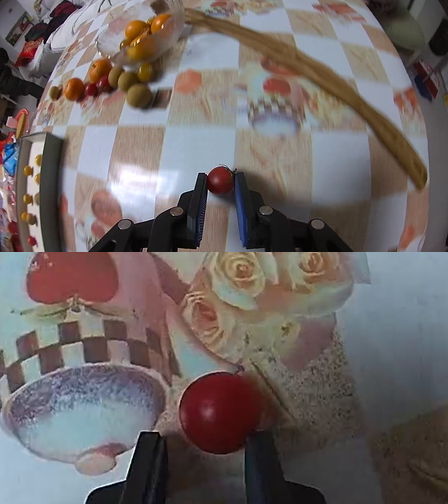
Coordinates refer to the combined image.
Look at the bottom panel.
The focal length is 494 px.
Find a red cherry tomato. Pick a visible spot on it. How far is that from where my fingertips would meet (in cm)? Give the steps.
Where the fingertips would meet: at (204, 447), depth ≈ 13.1 cm
Red cherry tomato: at (220, 413), depth ≈ 12.4 cm
Ahead = object depth - fingertip depth = 12.4 - 13.1 = -0.7 cm
Right of the fingertips ≈ 0.4 cm
Down from the fingertips ≈ -1.1 cm
Straight-line distance = sqrt(ahead^2 + right^2 + down^2) = sqrt((-0.7)^2 + 0.4^2 + (-1.1)^2) = 1.4 cm
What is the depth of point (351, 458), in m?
0.141
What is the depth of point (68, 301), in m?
0.135
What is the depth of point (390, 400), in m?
0.150
